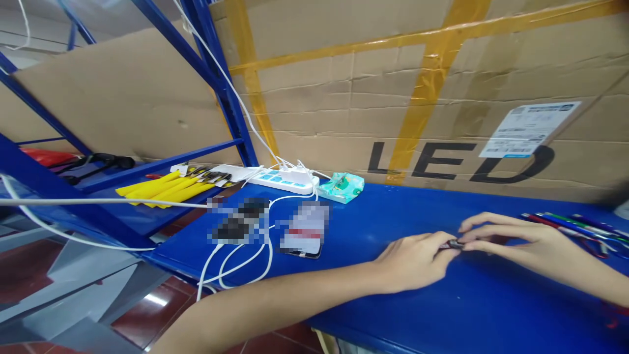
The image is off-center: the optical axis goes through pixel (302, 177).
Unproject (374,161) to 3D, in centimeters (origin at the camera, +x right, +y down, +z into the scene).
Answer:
(20.2, -6.1, 43.2)

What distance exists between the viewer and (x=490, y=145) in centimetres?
32.2

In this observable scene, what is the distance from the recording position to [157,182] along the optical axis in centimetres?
44.6

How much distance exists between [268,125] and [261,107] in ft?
0.19

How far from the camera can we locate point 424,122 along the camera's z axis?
1.092 feet

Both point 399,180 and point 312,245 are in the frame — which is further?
point 399,180

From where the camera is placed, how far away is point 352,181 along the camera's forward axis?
0.44 metres

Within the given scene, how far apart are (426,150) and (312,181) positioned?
29.4 centimetres

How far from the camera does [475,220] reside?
216 millimetres

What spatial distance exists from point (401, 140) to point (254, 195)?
444mm

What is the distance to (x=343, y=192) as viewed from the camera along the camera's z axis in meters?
0.40

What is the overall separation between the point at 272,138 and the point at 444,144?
1.435 ft

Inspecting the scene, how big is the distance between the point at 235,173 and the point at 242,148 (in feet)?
0.37

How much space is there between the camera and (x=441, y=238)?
21.3cm

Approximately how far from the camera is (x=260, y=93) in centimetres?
39.2

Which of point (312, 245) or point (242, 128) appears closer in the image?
point (312, 245)

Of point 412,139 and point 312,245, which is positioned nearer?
point 312,245

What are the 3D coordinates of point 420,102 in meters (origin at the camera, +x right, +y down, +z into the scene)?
(0.238, -0.199, 0.312)

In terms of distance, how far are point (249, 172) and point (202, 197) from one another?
0.17 m

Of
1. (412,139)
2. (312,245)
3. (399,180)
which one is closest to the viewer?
(312,245)

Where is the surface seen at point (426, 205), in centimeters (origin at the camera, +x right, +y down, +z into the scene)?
(34.6, 10.2, 43.0)

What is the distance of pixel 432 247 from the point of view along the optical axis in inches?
7.97

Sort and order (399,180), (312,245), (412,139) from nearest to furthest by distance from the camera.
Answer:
(312,245) < (412,139) < (399,180)
